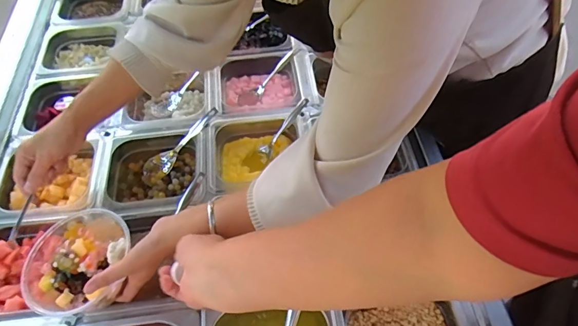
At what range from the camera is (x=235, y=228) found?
490 millimetres

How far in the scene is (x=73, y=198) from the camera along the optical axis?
68.5cm

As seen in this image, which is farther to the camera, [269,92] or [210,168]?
[269,92]

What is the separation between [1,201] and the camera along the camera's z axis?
25.85 inches

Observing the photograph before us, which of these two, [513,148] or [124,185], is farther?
[124,185]

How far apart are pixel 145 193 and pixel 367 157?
44.8 cm

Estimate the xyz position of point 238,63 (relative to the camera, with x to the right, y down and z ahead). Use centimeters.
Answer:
(-10.7, -20.9, 84.8)

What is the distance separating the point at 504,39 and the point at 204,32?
406 millimetres

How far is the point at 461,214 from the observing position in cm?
25.8

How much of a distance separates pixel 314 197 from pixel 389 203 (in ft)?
0.487

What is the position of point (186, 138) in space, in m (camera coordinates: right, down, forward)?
(-0.186, -0.044, 0.728)

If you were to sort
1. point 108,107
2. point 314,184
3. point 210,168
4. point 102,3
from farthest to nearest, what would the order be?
point 102,3 > point 210,168 > point 108,107 > point 314,184

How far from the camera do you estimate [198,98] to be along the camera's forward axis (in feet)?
2.767

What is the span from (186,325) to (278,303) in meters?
0.237

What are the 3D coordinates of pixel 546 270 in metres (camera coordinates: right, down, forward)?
(0.156, 0.065, 0.244)

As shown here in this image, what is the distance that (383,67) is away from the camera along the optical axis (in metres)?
0.353

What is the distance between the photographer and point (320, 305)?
341mm

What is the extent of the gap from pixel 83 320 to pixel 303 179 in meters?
0.372

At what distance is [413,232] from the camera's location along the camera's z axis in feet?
0.943

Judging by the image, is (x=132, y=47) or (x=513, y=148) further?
(x=132, y=47)

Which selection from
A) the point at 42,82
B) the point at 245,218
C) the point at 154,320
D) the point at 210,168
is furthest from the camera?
the point at 42,82

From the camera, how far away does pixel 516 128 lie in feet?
0.775

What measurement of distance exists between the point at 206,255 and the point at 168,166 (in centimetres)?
37.3
